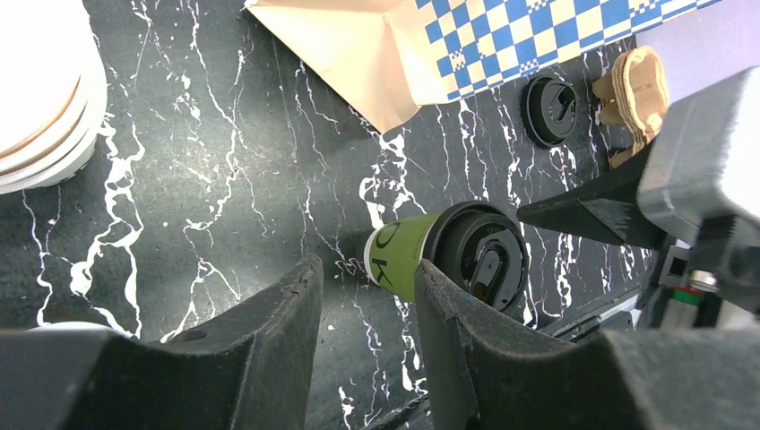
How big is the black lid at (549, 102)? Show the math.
Real size ≈ 8.0 cm
Endpoints: (546, 146), (551, 78)
Size in the image = sqrt((551 - 546)^2 + (146 - 78)^2) = 68 px
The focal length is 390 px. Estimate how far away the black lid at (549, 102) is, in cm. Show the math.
Distance = focal length * real size / size in the image = 390 * 8.0 / 68 = 45.9 cm
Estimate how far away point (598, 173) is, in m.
0.538
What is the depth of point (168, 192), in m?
0.266
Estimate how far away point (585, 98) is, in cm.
52.7
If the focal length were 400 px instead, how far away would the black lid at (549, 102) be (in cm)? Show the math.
Distance = focal length * real size / size in the image = 400 * 8.0 / 68 = 47.1 cm
